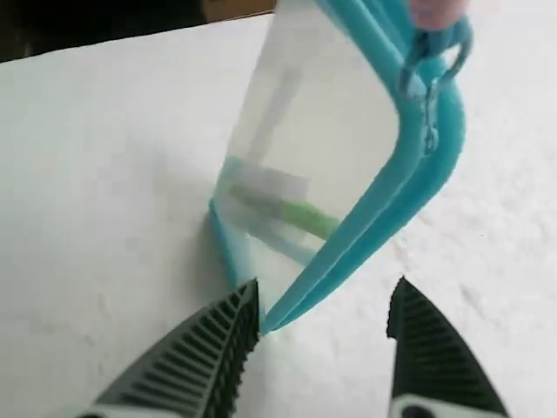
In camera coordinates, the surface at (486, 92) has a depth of 14.5in.
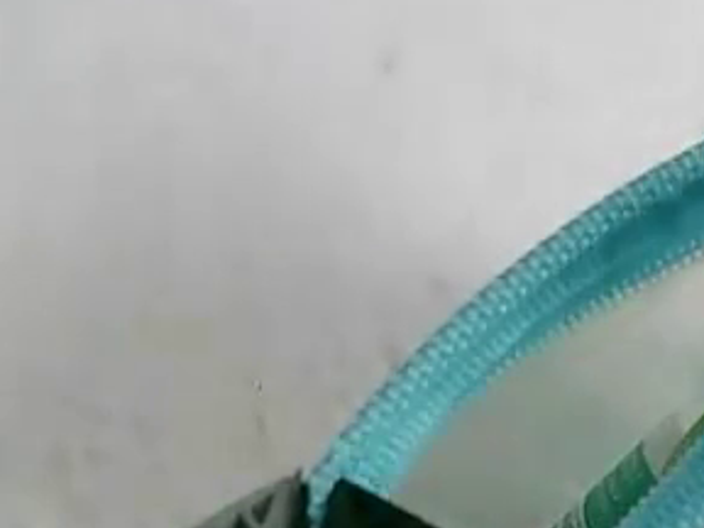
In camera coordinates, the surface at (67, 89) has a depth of 14.0in.
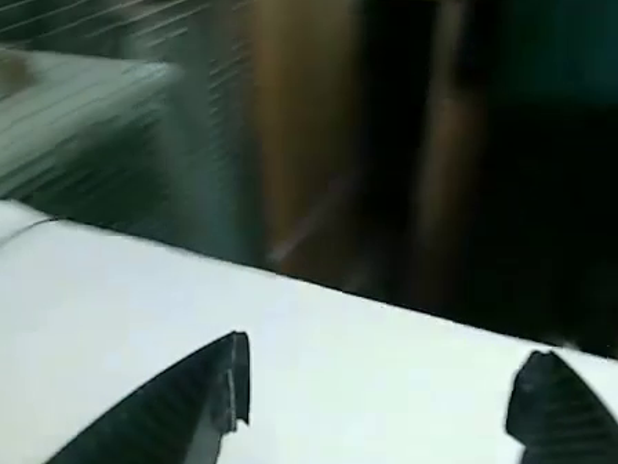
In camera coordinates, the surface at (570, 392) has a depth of 4.3in.
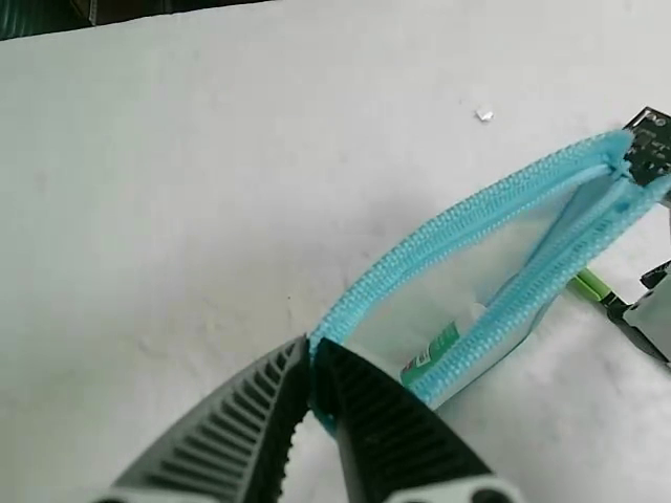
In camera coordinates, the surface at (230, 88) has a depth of 14.7in.
